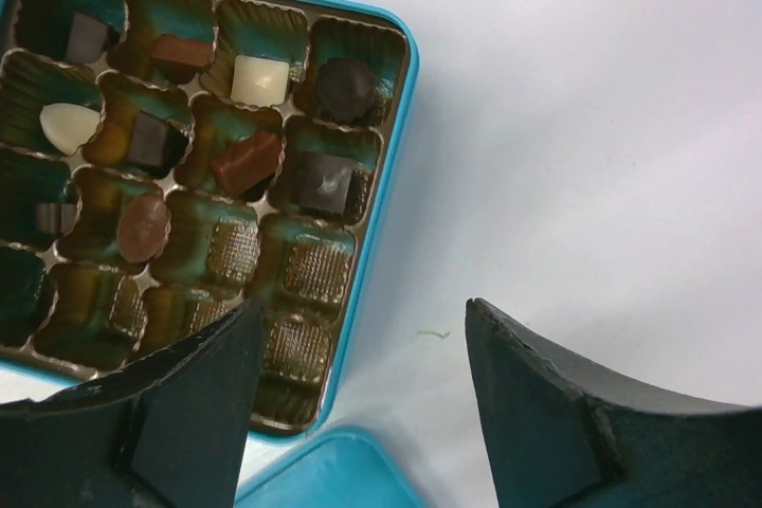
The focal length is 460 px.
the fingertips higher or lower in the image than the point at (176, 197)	lower
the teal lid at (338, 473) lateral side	left
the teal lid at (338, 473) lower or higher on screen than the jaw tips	lower
